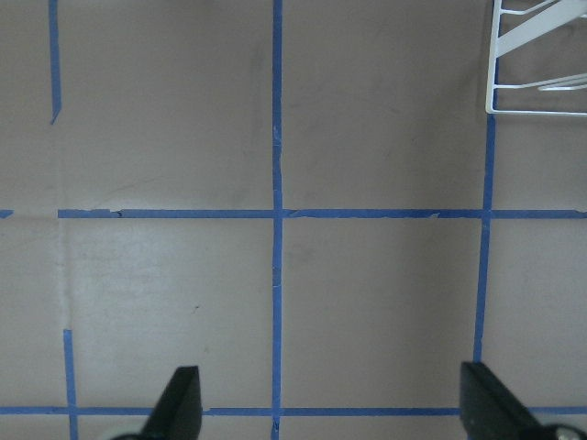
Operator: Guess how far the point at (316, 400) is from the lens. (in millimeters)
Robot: Maybe 512 millimeters.
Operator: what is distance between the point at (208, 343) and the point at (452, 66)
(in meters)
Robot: That's roughly 0.419 meters.
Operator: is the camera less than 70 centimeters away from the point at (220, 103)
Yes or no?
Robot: Yes.
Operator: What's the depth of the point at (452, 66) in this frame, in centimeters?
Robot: It's roughly 46.7 centimeters from the lens.
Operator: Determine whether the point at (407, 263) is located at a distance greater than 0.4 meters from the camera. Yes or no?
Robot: Yes.
